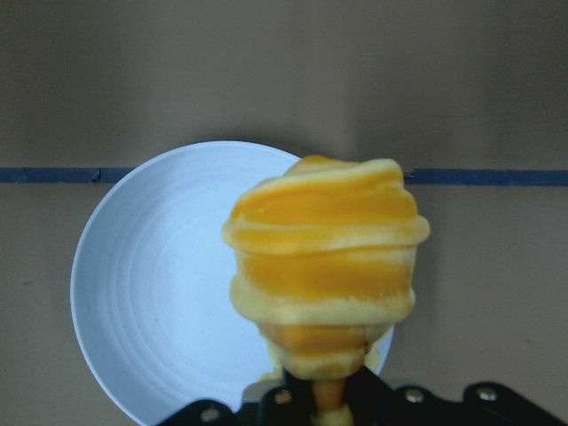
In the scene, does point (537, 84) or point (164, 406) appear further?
point (164, 406)

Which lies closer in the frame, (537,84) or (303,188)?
(303,188)

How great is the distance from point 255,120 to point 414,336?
0.589 feet

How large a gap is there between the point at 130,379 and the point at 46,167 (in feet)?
0.499

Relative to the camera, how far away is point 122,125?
268mm

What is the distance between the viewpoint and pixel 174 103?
0.265 meters

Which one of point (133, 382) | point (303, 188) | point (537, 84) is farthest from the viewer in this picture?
point (133, 382)

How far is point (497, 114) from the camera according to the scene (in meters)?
0.259

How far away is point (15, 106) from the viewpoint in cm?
26.8

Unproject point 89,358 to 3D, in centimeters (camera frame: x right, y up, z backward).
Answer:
(-12.4, -9.2, -26.0)

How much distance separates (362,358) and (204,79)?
0.660 ft

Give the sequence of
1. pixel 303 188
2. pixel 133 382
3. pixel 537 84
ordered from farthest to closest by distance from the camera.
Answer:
pixel 133 382 → pixel 537 84 → pixel 303 188

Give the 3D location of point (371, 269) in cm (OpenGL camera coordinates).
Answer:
(2.6, -1.7, -12.6)

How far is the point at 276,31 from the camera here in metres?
0.257

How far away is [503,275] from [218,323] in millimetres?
193

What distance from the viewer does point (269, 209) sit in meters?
0.131

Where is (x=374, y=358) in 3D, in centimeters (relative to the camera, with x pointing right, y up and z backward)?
(3.2, -5.3, -14.9)

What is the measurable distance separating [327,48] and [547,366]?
0.847 feet

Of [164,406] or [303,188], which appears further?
[164,406]

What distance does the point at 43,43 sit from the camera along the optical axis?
0.860ft

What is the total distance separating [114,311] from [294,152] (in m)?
0.160

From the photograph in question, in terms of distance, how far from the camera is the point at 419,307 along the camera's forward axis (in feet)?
0.910

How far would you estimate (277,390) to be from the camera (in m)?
0.111
